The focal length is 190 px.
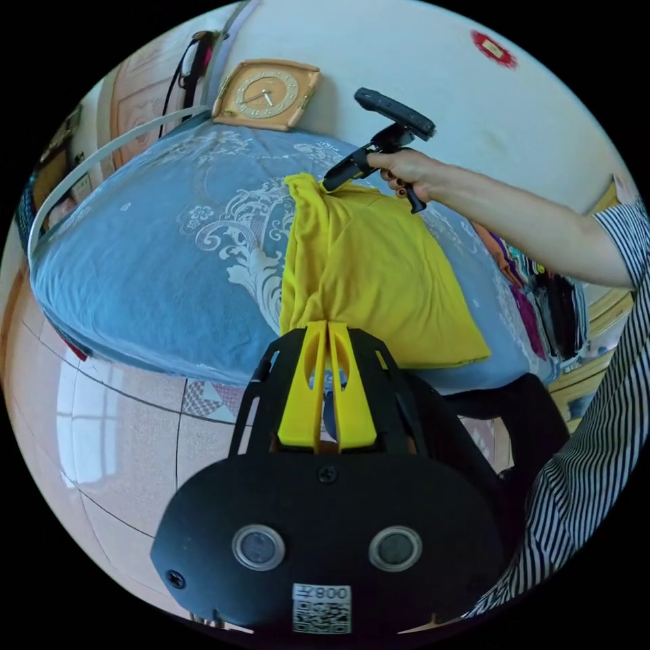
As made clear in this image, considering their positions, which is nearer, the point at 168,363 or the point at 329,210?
the point at 168,363

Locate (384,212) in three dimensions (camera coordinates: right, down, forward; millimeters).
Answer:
(178, -364, 513)

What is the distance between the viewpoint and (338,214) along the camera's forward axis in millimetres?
412

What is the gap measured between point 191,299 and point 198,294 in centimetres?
1.4

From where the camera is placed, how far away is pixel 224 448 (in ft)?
2.704

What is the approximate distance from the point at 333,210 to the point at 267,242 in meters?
0.183

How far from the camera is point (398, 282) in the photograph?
0.387 metres

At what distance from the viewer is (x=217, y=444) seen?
2.690 ft

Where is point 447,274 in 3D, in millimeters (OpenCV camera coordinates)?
(372, -171, 506)

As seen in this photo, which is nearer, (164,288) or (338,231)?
(164,288)

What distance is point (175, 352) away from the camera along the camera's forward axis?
0.868ft

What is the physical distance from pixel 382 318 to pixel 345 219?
0.256 metres

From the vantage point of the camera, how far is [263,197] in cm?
44.0

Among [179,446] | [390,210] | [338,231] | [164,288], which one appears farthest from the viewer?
[179,446]

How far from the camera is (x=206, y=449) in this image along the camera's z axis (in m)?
0.788

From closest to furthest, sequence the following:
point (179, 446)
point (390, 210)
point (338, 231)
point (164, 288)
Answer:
point (164, 288) → point (338, 231) → point (390, 210) → point (179, 446)

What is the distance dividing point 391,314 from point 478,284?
662 mm

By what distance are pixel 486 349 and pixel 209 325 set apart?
0.626 meters

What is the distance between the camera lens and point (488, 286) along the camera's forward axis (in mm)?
732

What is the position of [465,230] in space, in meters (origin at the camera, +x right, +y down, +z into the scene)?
(0.943, -0.679, 0.993)

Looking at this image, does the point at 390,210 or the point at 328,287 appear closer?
the point at 328,287

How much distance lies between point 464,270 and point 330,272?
0.697 m

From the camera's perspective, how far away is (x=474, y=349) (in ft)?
1.296
